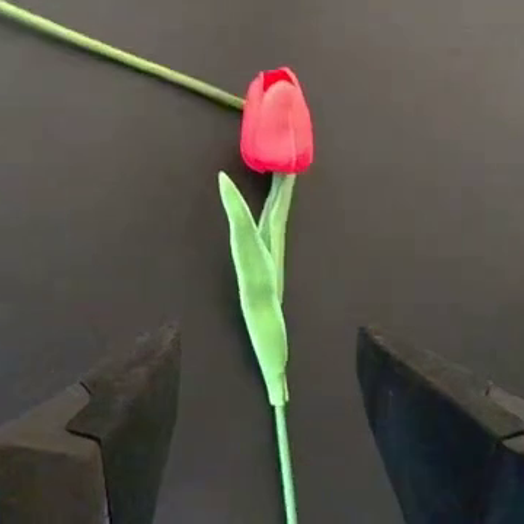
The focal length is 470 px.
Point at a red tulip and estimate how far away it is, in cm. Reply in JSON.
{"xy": [275, 117], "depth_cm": 20.5}
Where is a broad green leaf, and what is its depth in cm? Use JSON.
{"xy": [262, 313], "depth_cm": 20.6}
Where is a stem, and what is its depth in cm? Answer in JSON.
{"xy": [51, 29], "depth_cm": 21.4}
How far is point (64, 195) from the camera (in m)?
0.20
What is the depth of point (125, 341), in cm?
19.6
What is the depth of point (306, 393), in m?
0.22
